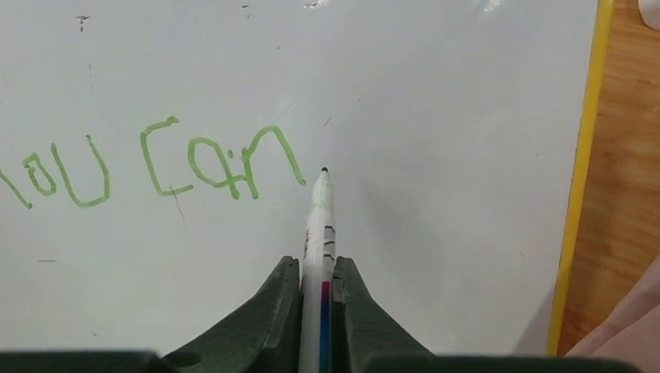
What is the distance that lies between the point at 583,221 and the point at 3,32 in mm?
364

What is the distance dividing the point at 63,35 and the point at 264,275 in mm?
144

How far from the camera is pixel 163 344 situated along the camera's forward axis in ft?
0.943

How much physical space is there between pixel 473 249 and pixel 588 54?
9.8cm

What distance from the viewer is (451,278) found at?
243mm

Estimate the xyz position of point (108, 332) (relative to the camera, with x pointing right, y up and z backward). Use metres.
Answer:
(-0.132, -0.087, -0.289)

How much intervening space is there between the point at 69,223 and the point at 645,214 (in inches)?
14.72

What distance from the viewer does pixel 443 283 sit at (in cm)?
24.5

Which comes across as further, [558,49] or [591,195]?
[591,195]

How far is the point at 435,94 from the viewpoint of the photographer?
0.203 meters

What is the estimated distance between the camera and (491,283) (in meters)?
0.241

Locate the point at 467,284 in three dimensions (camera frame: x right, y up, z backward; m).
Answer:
(0.069, -0.050, -0.243)

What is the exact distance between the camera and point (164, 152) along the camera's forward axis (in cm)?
23.2

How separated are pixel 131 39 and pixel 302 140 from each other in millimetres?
83

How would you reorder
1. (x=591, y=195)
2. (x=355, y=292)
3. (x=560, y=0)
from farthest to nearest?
1. (x=591, y=195)
2. (x=560, y=0)
3. (x=355, y=292)

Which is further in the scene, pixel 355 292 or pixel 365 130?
pixel 365 130

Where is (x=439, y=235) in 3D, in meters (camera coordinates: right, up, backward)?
(0.053, -0.024, -0.232)

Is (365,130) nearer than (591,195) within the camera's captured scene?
Yes

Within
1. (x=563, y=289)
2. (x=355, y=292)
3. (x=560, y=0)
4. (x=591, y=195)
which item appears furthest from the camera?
(x=591, y=195)

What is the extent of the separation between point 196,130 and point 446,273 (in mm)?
139

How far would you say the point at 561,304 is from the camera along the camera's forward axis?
24.1 cm

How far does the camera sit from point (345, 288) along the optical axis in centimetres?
11.4

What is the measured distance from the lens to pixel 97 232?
0.257 m
